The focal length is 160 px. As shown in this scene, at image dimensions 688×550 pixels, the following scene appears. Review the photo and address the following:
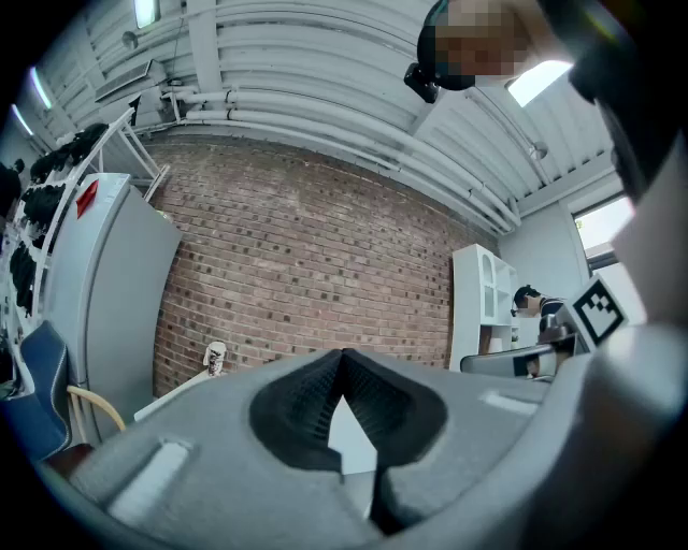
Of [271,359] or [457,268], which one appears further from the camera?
[457,268]

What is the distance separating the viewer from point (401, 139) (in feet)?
3.333

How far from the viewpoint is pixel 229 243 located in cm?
90.0

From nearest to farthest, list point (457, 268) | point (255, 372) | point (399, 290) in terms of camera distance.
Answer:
point (255, 372) < point (399, 290) < point (457, 268)

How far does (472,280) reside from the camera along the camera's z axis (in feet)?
3.641

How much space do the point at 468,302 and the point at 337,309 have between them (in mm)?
1062

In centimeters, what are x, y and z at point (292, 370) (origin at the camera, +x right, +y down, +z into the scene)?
(-2.6, 5.2, 7.4)

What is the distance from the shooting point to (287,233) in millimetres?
1023

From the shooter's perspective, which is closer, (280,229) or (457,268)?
(280,229)

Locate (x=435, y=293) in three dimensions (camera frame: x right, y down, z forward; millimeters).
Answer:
(804, 205, 1270)

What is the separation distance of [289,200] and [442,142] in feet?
4.773

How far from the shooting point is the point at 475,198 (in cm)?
134.4

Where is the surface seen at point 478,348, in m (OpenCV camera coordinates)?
(1.009, 0.583, 0.915)

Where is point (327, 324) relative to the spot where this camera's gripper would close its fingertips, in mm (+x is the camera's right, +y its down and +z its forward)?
(-101, 288, 859)

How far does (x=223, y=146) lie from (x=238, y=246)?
1.018 meters

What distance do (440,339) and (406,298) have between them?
50.9 cm

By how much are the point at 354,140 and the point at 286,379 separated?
1499 millimetres

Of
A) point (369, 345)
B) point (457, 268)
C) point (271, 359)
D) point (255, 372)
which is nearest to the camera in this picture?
point (255, 372)

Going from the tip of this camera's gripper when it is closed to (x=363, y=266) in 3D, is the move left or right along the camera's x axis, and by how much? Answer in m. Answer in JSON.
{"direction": "right", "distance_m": 0.143}

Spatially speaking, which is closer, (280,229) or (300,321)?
(300,321)

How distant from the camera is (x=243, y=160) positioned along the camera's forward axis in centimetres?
104.1

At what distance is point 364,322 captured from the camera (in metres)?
1.039

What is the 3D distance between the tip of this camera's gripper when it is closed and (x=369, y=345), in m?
1.022

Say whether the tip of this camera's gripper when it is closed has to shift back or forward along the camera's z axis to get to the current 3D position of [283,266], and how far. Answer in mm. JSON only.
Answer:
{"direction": "forward", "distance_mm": 860}

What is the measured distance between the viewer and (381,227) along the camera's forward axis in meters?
1.249

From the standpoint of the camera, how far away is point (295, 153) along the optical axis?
1.190 metres

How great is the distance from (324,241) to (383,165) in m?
1.003
